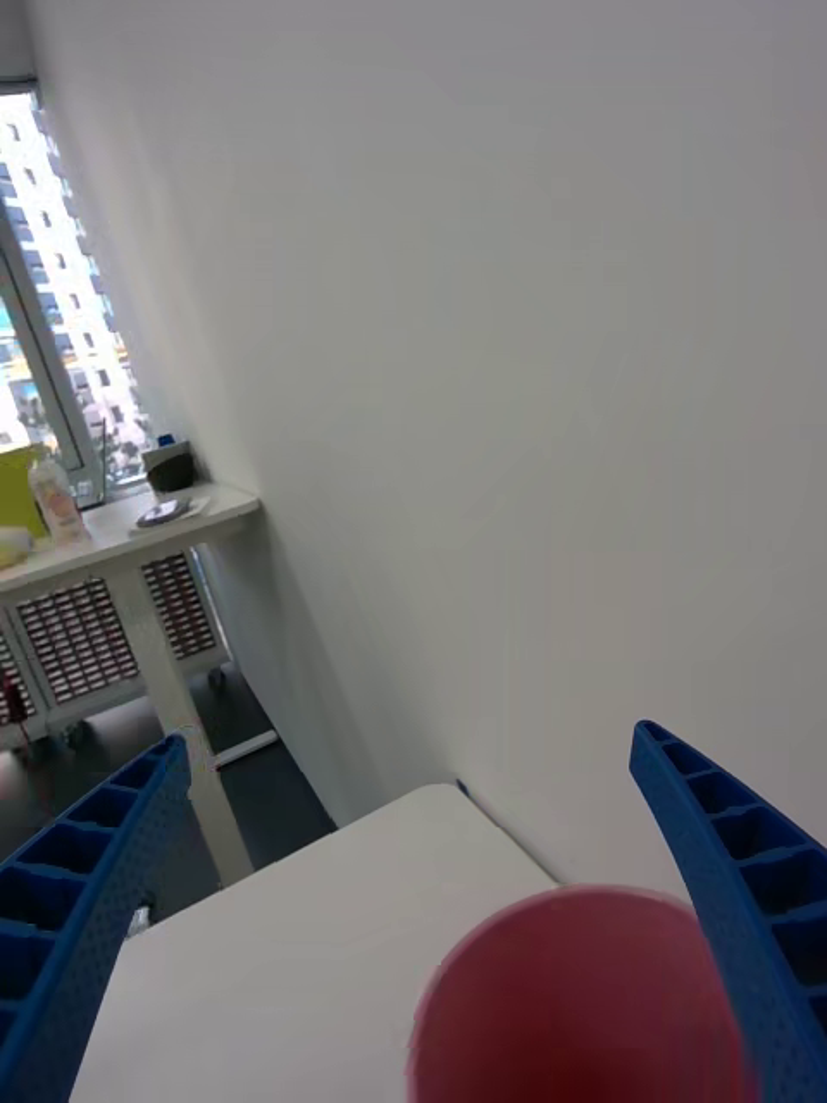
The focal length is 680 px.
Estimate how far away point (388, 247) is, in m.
0.584
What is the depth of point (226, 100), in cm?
83.4
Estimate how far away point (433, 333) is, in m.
0.561
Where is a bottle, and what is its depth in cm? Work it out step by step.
Location: (50, 485)
Edges: (39, 461), (74, 540)
Size in the image = √((74 - 39)² + (540 - 461)²) = 86 px
Actual size ≈ 17.6 cm
Distance from the camera = focal length × actual size / size in the image = 680 × 17.6 / 86 = 139.2 cm
